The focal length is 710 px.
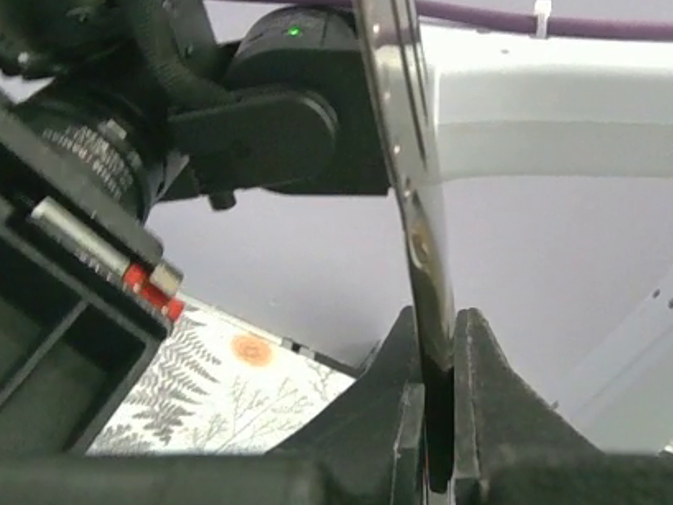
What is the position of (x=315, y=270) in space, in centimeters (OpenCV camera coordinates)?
(-1.8, 1.7, 71.4)

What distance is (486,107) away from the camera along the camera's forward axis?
0.267m

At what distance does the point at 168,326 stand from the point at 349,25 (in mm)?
145

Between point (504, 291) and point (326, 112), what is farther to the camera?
point (504, 291)

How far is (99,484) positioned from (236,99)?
23.2 cm

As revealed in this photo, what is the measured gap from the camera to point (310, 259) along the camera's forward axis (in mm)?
709

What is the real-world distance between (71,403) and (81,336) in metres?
0.018

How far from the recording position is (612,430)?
36.2 centimetres

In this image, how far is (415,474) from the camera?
66mm

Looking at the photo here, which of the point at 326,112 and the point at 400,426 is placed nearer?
the point at 400,426

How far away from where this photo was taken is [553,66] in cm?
25.9

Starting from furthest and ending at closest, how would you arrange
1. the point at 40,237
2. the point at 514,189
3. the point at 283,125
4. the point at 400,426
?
the point at 514,189 > the point at 283,125 > the point at 40,237 > the point at 400,426

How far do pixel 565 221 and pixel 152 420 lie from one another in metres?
0.399

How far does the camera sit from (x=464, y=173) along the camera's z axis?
28.0 centimetres

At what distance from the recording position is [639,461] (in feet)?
0.103

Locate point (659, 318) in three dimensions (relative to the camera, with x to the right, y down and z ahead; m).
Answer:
(0.168, 0.035, 0.347)

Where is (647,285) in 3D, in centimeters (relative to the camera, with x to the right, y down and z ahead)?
(31.9, 3.4, 68.5)

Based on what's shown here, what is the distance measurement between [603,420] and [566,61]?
7.91 inches

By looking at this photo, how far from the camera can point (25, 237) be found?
20.1cm

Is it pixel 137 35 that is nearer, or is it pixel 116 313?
pixel 116 313

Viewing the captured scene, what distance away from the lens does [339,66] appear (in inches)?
9.98

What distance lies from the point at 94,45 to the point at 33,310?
10.2cm

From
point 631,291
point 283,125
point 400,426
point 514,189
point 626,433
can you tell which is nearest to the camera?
point 400,426
